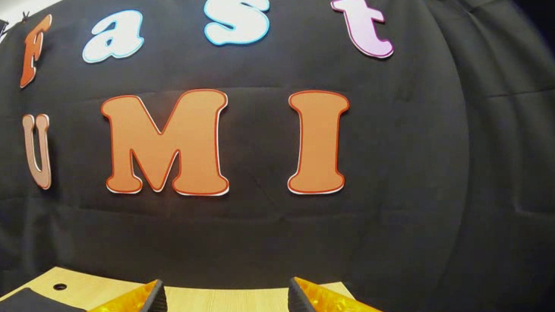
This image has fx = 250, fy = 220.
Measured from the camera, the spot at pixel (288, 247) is 25 in away.
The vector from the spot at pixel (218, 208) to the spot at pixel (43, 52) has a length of 34 in.
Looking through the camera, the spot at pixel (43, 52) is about 18 in away.
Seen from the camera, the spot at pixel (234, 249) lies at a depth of 24 in.
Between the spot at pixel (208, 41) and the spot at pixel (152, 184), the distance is 18 in.
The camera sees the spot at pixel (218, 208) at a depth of 23 in.
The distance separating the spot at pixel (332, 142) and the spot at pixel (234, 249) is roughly 17 in.
